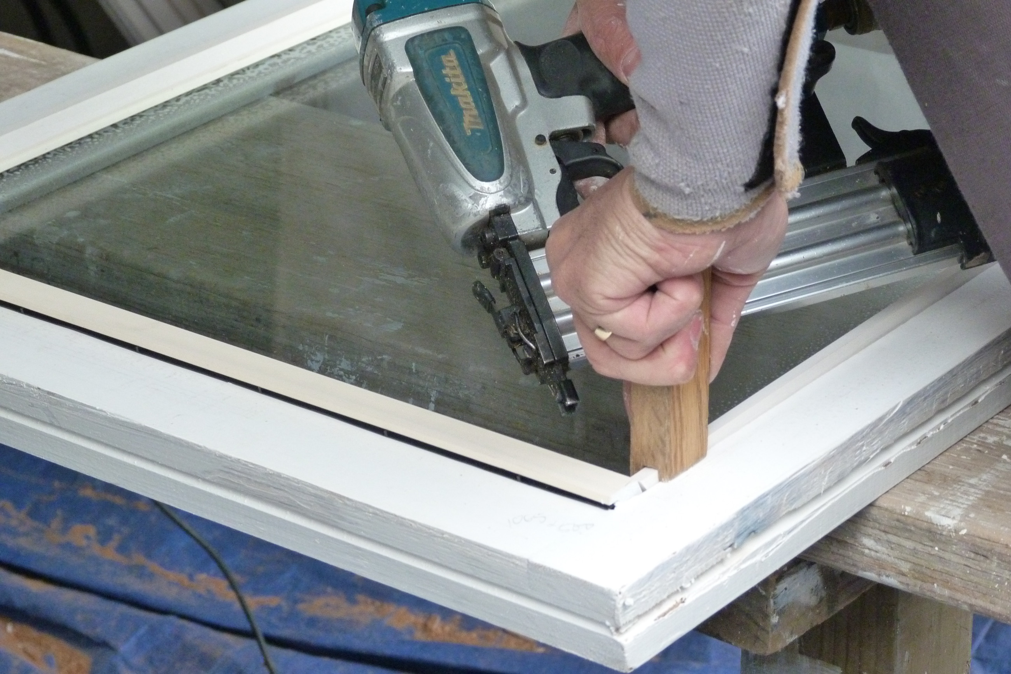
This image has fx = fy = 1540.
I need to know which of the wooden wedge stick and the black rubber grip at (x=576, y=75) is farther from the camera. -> black rubber grip
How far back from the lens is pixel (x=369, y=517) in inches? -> 31.3
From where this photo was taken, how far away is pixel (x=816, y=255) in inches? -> 35.3
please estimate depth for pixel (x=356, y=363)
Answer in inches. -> 36.9
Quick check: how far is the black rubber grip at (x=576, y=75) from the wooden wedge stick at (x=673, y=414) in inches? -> 12.2
